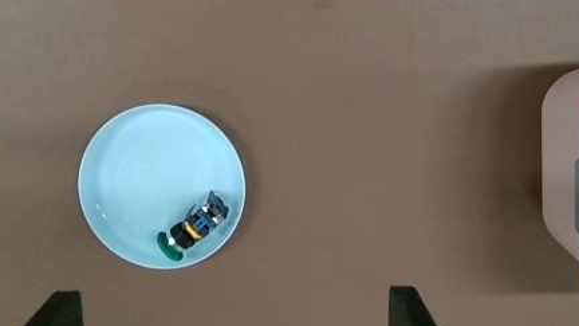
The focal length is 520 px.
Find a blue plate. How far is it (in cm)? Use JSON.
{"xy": [156, 157], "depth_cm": 57.8}
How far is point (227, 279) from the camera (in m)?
0.596
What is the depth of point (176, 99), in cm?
57.4
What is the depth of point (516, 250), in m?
0.581
